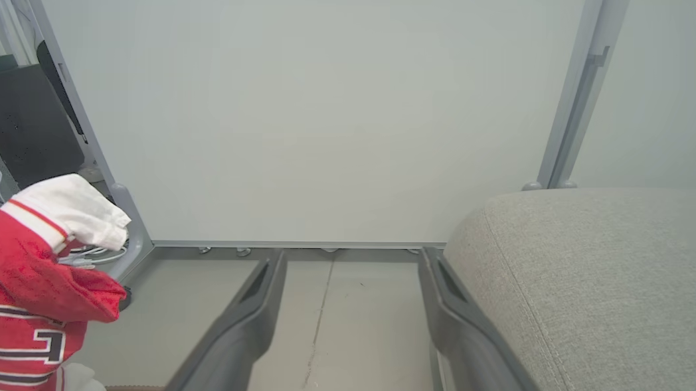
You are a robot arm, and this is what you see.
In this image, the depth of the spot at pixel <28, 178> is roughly 117.5cm.
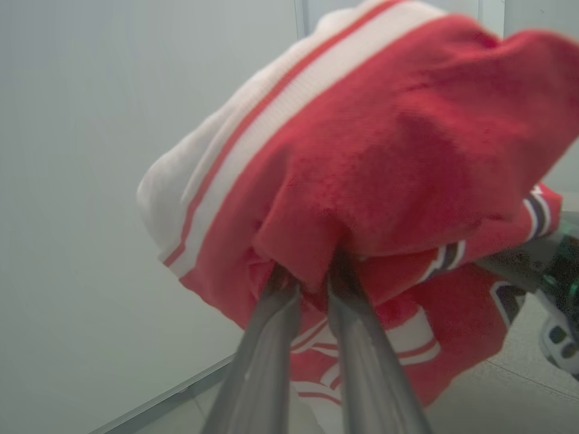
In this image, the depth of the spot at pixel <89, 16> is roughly 48.7cm.
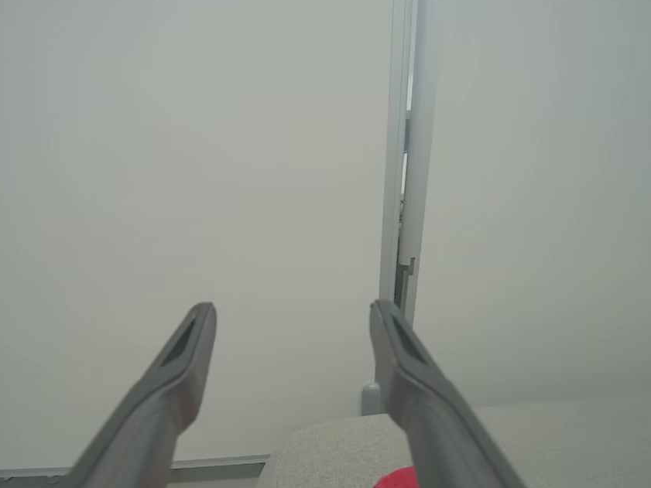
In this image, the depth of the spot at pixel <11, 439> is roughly 68.7cm.
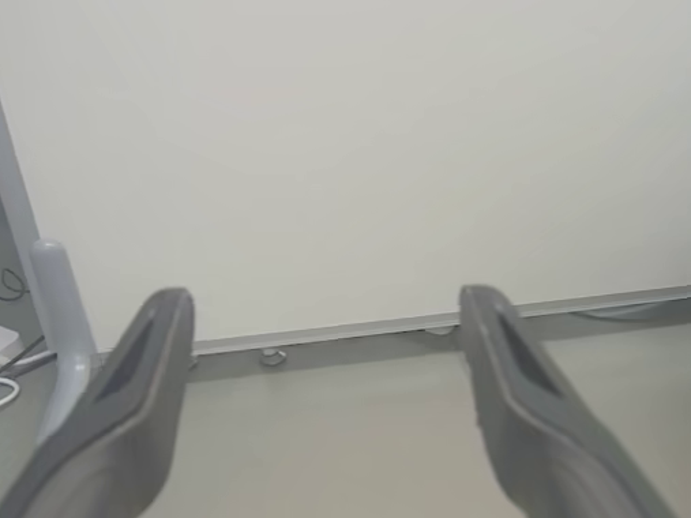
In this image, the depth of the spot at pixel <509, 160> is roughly 75.8cm.
